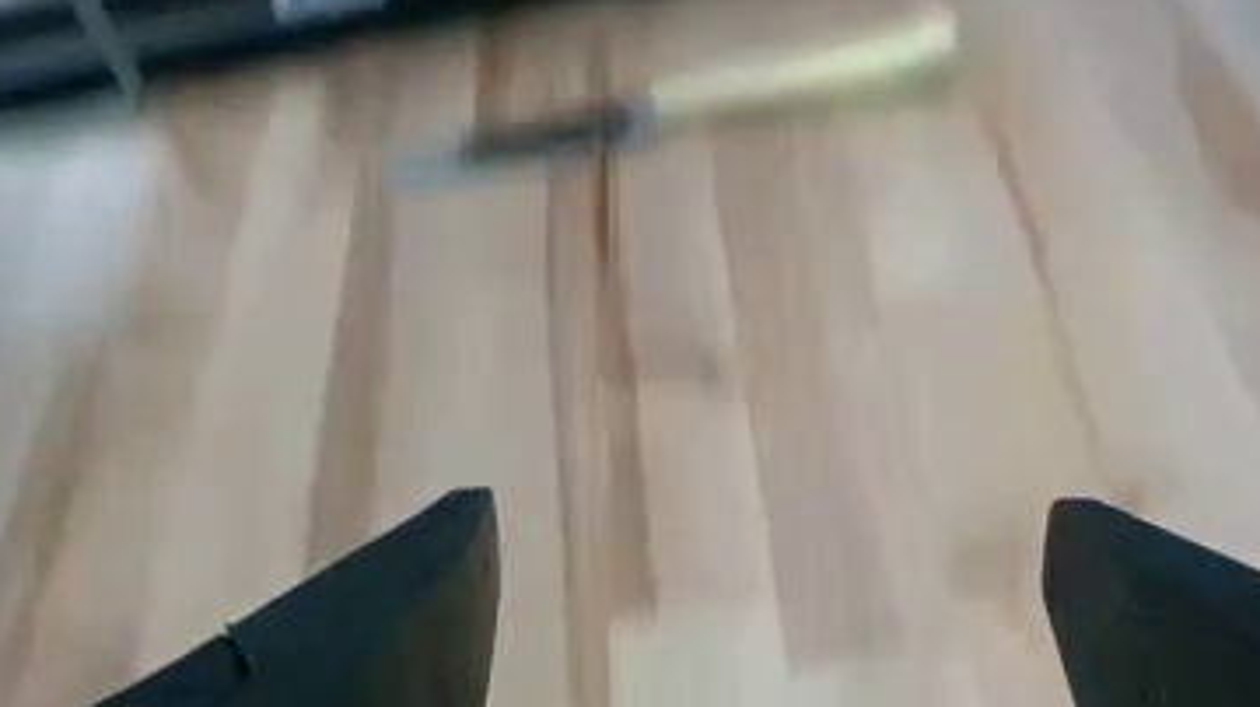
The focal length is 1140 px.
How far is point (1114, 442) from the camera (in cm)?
29.7
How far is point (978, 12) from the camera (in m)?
0.419
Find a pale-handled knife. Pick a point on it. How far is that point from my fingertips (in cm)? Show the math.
Where the fingertips would meet: pixel (777, 541), depth ≈ 11.0 cm
Pale-handled knife: pixel (866, 64), depth ≈ 39.7 cm
Forward = object depth - fingertip depth = 39.7 - 11.0 = 28.7 cm
Right of the fingertips ≈ 5.8 cm
Down from the fingertips ≈ -11.6 cm
Distance = √(forward² + right² + down²) = √(28.7² + 5.8² + (-11.6)²) = 31.5 cm
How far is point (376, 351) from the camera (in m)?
0.363
